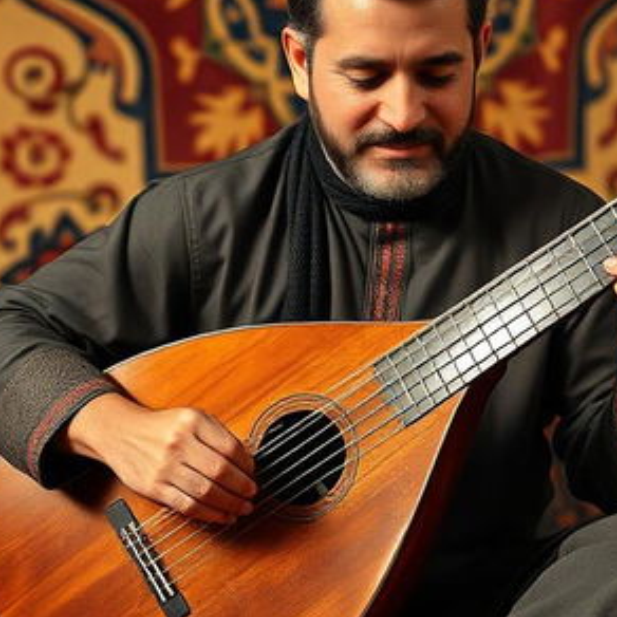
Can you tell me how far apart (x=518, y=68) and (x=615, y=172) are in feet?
0.90

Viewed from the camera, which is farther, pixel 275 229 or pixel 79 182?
pixel 79 182

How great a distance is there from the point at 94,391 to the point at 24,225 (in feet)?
5.33

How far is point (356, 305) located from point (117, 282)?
302 mm

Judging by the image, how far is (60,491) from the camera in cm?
231

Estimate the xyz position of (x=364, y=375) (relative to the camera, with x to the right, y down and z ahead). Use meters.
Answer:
(0.06, 0.07, 2.20)

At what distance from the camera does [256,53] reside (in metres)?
3.82

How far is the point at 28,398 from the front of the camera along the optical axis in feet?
7.51

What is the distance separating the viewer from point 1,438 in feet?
7.58

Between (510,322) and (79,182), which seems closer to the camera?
(510,322)

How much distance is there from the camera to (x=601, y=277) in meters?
2.08

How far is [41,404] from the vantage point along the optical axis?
2.27 metres

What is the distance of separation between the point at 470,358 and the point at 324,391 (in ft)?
0.58

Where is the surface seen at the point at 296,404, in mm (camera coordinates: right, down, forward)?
(-13, 107, 2209)

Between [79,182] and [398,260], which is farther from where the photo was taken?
[79,182]

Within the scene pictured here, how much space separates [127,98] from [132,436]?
1744 mm

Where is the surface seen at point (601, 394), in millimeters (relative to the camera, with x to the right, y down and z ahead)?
(351, 103, 2367)

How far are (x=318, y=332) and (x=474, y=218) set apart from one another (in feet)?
0.94

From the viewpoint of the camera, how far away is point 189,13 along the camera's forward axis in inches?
150

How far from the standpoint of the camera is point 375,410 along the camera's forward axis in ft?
7.14

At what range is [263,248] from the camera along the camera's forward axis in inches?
96.3
